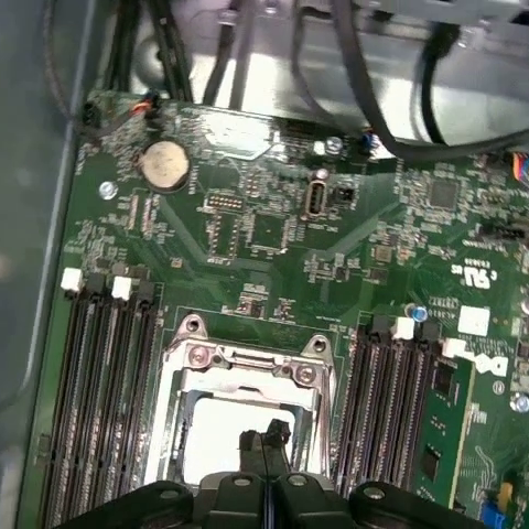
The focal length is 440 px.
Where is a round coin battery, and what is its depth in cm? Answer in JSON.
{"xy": [164, 164], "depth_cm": 18.7}
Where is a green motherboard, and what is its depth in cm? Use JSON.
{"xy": [271, 231], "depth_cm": 19.3}
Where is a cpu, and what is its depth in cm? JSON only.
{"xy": [220, 435], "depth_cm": 18.4}
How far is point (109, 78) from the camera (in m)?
0.204
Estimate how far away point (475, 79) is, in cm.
20.8
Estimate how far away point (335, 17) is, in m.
0.129
